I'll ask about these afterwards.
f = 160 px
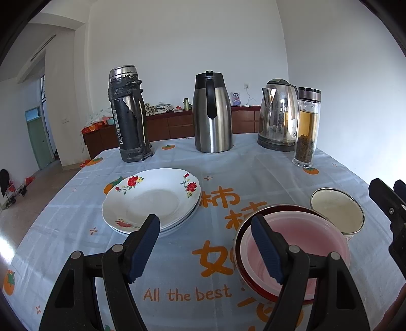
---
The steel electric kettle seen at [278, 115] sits 46 cm from the camera.
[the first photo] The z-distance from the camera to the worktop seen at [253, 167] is 39 cm.
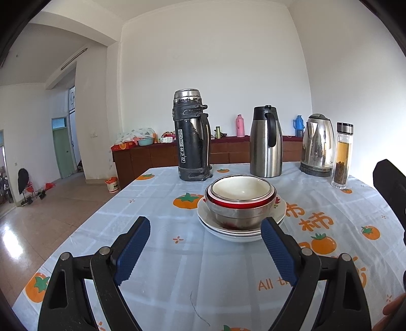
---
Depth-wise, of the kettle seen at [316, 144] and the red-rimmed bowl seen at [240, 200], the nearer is the red-rimmed bowl.
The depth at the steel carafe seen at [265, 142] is 51 cm.
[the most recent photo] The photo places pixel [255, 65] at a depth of 206 cm.
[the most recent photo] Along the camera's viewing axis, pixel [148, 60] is 222 cm out.
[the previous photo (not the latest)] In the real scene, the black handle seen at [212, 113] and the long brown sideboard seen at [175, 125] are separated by 180 cm, point to point.
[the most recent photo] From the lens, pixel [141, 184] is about 57 cm away.
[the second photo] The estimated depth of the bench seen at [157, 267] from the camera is 21 cm.
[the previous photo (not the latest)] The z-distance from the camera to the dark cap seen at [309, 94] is 28 cm.
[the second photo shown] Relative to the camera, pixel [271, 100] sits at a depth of 223 cm.
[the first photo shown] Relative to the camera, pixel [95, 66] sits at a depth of 179 cm.
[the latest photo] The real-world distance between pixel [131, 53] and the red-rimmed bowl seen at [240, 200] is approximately 351 cm.
